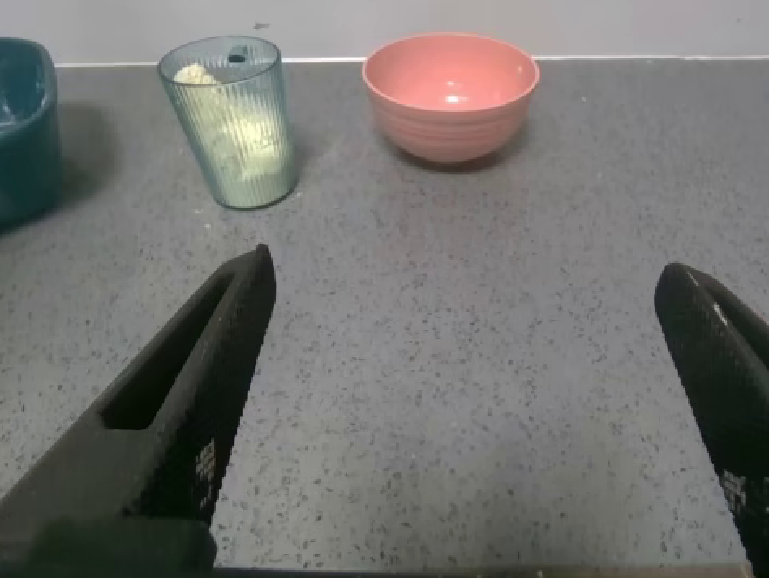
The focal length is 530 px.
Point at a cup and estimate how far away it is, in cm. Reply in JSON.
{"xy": [231, 124], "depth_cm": 36.7}
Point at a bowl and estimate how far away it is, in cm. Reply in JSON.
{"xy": [450, 96], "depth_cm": 50.7}
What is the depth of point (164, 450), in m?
0.07
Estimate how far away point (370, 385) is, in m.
0.31
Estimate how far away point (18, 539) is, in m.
0.06
